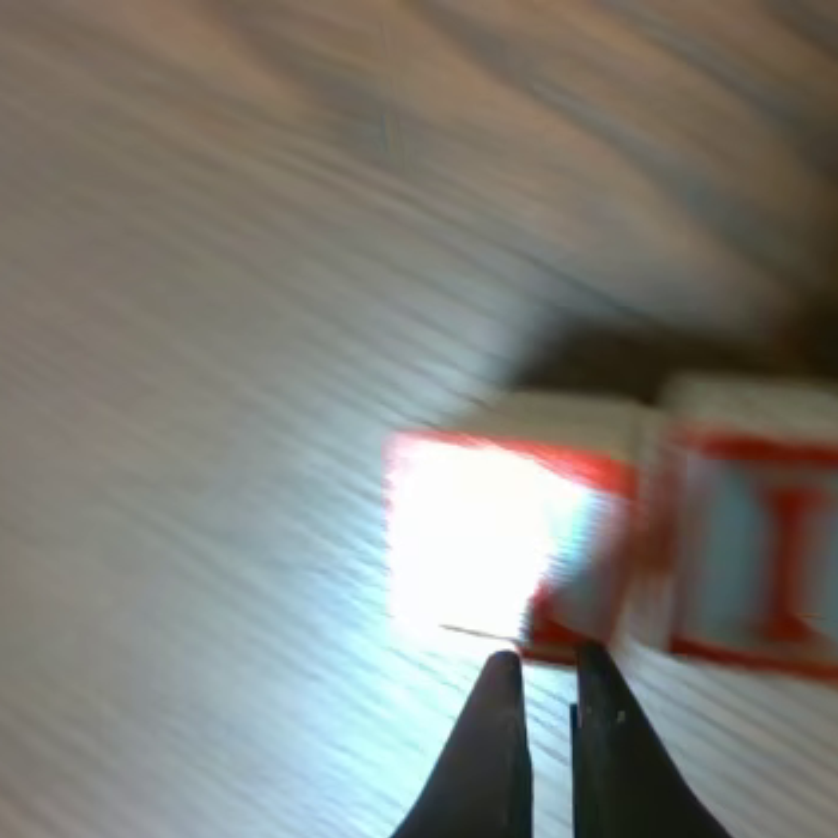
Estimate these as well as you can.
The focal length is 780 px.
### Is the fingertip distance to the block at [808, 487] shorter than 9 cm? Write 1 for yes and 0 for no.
1

